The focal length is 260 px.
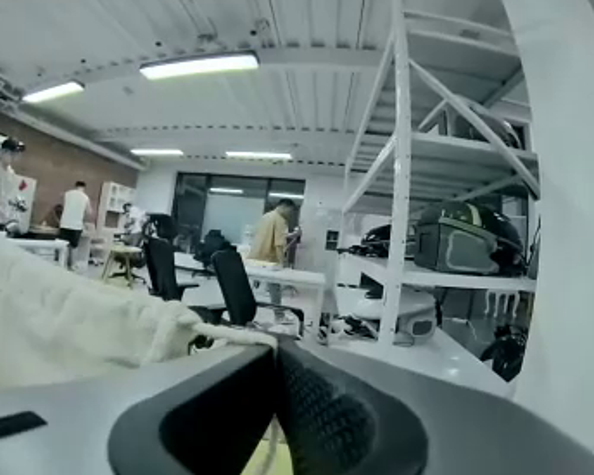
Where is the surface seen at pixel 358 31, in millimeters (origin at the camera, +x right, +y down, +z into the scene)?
(566, -1772, 1862)

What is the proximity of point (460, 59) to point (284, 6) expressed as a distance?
5.217 ft

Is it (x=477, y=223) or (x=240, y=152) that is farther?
(x=240, y=152)

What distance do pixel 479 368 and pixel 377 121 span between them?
1403 millimetres

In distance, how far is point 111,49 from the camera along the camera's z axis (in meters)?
2.027

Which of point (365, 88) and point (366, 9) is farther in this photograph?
point (365, 88)

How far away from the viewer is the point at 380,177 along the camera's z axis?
1.191m

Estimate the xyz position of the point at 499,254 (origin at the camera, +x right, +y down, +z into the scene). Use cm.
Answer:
(69.9, 7.1, 78.7)

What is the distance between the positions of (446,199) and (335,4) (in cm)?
169.0

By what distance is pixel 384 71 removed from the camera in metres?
0.975

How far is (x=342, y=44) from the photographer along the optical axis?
203.6 centimetres

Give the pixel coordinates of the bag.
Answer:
(61,311)

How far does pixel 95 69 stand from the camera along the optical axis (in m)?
2.351

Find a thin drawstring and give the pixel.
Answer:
(240, 339)

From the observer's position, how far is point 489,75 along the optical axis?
87.1 cm

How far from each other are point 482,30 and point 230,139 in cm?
422.9

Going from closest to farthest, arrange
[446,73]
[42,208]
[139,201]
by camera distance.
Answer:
[446,73]
[42,208]
[139,201]

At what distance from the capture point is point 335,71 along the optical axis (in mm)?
2495

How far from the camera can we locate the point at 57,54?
6.307 feet
